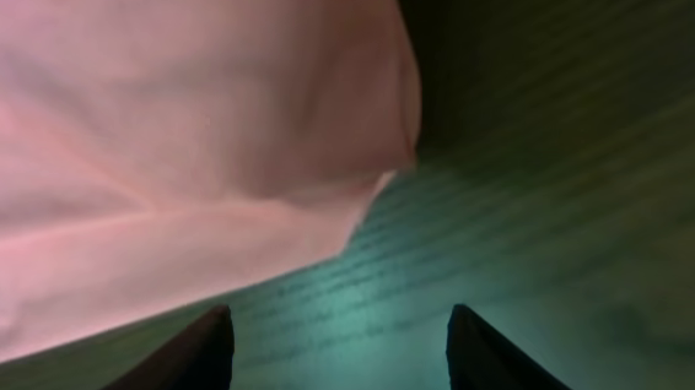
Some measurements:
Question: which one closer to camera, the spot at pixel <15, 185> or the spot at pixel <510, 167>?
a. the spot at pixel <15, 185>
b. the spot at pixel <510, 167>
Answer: b

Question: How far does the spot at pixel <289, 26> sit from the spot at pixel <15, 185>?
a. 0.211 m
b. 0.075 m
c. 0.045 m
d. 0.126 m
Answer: d

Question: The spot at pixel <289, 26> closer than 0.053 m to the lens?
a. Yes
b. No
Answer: b

